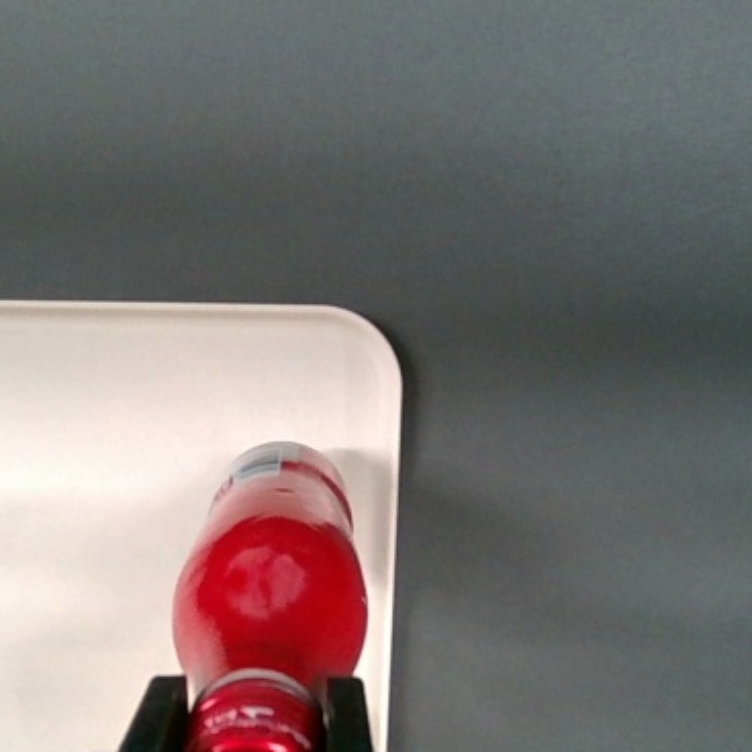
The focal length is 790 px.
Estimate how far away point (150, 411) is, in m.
0.348
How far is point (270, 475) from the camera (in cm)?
23.5
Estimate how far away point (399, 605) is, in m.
0.344
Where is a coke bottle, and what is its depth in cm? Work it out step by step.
Pixel: (270, 603)
Edges: (178, 652), (358, 652)
Apparent size = 358 - 178 = 180 px
Physical size ≈ 4.0 cm
Depth = focal length × physical size / apparent size = 790 × 4.0 / 180 = 17.6 cm
